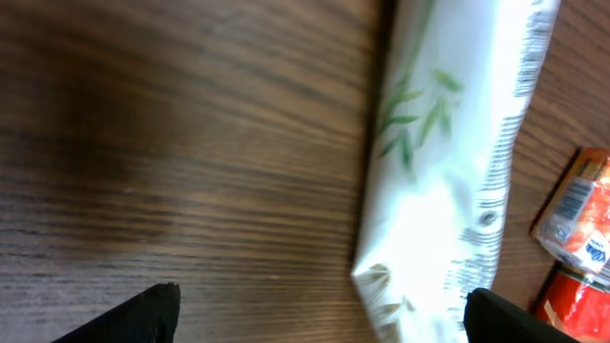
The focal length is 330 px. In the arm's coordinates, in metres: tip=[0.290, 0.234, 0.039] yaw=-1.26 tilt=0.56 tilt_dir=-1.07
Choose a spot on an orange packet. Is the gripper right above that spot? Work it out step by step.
Orange packet: pixel (600, 208)
Where the gripper would land: (263, 240)
Error right in the image ≈ 0.218 m
Error up in the image ≈ -0.022 m, ignoring height (the point only appears above the landing spot because of the viewpoint)
Image right, in the arm's axes = (cos(yaw), sin(yaw)) = (cos(-1.26), sin(-1.26)) = (0.306, -0.952)
Image up, in the arm's axes = (-sin(yaw), cos(yaw)) = (0.952, 0.306)
Move = error right × image right + error up × image up = 0.218 × (0.306, -0.952) + (-0.022) × (0.952, 0.306) = (0.046, -0.214) m
Target = tip + move = (0.290, 0.234) + (0.046, -0.214) = (0.336, 0.020) m
Distance to move = √(0.046² + (-0.214)²) = 0.219 m
Lined up (within 0.02 m)? 0.219 ≥ 0.02, so no
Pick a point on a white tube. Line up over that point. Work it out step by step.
White tube: pixel (446, 175)
Where the gripper would land: (263, 240)
Error right in the image ≈ 0.060 m
Error up in the image ≈ 0.027 m
Image right, in the arm's axes = (cos(yaw), sin(yaw)) = (cos(-1.26), sin(-1.26)) = (0.306, -0.952)
Image up, in the arm's axes = (-sin(yaw), cos(yaw)) = (0.952, 0.306)
Move = error right × image right + error up × image up = 0.060 × (0.306, -0.952) + 0.027 × (0.952, 0.306) = (0.044, -0.049) m
Target = tip + move = (0.290, 0.234) + (0.044, -0.049) = (0.334, 0.185) m
Distance to move = √(0.044² + (-0.049)²) = 0.066 m
Already lined up (within 0.02 m)? 0.066 ≥ 0.02, so no
